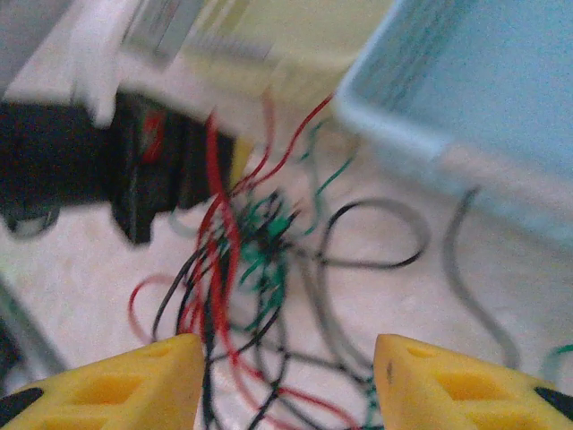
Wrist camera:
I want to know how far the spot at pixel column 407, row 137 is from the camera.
16.2 cm
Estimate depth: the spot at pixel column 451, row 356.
7.6 cm
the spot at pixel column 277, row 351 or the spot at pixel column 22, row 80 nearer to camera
the spot at pixel column 277, row 351
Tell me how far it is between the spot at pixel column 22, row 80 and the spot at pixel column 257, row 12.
37.5 cm
